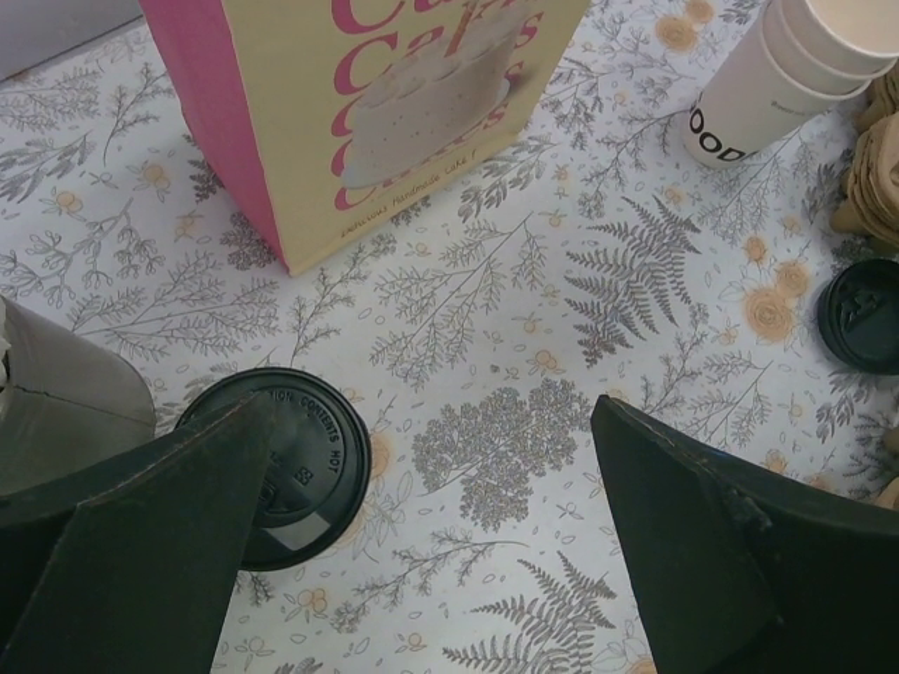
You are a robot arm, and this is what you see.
- quick one: gripper goes right, does it move away from the black lid at 860,305? Yes or no?
- No.
- Which 3D move takes the black lid at 860,305 to the white paper cup at 750,104, stated as camera left/right, up/down and forward/back distances? I need it in mm.
- 116 mm left / 139 mm up / 49 mm back.
